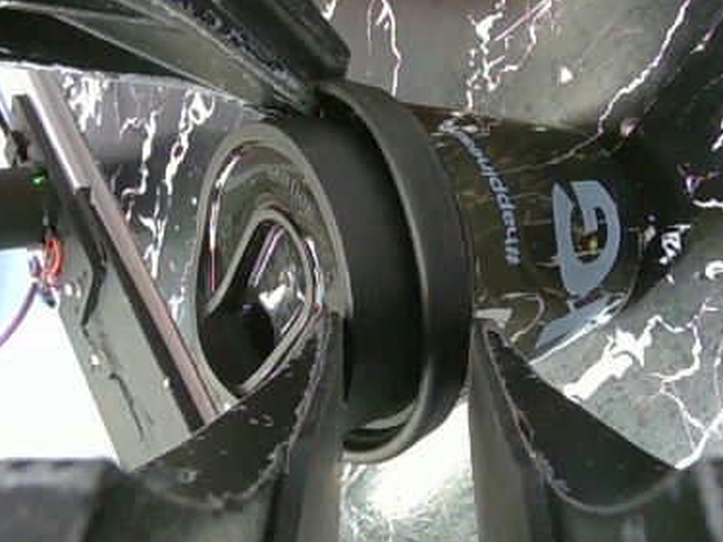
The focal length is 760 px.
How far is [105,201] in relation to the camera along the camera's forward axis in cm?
53.5

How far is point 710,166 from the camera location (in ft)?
0.631

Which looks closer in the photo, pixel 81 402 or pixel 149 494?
pixel 149 494

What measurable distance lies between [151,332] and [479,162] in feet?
1.266

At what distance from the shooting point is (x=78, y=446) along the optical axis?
654 millimetres

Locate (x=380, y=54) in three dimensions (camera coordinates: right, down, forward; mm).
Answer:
(8, -83, 288)

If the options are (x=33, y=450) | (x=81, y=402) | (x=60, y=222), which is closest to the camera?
(x=60, y=222)

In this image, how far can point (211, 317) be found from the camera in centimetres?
18.8

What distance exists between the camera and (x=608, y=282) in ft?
0.628

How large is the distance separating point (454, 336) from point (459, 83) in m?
0.142

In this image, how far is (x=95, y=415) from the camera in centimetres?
60.6

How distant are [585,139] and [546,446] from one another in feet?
0.455

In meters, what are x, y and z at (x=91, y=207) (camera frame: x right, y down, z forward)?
(-0.191, -0.046, 0.552)

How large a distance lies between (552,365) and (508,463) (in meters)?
0.172

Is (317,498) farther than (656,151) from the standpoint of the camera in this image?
No

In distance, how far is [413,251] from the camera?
0.462ft

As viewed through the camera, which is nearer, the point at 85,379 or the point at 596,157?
the point at 596,157

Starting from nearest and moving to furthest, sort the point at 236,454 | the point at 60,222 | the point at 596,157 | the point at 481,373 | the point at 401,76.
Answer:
the point at 236,454 → the point at 481,373 → the point at 596,157 → the point at 401,76 → the point at 60,222

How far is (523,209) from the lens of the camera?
0.532ft

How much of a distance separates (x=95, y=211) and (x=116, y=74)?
40.4 centimetres

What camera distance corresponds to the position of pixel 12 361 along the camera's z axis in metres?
0.794

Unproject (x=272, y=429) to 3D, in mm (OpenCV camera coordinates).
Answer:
(-10, 19, 91)

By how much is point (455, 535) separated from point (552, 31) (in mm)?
192
